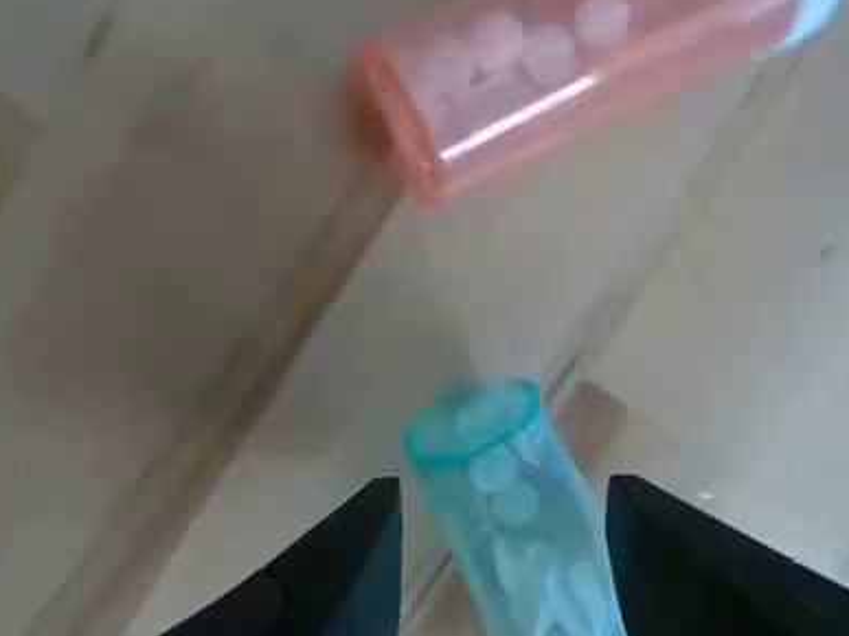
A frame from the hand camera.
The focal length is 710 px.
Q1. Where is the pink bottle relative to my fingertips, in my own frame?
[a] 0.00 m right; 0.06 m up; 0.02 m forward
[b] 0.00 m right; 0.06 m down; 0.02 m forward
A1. a

